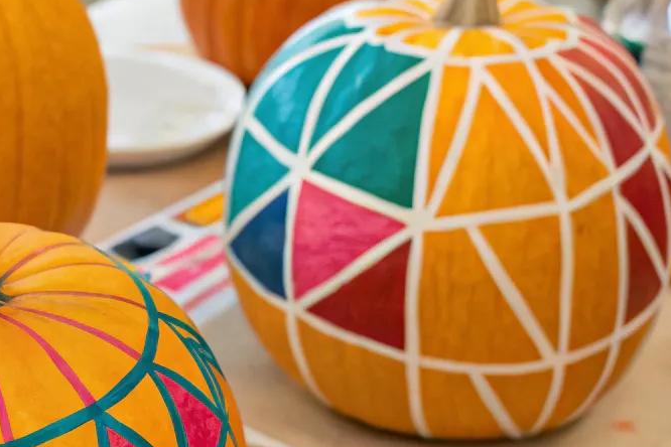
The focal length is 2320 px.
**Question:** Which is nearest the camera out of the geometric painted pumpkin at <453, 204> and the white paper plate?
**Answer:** Should be the geometric painted pumpkin.

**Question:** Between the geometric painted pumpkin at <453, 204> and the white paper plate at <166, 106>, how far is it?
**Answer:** Straight line: 0.46 m.

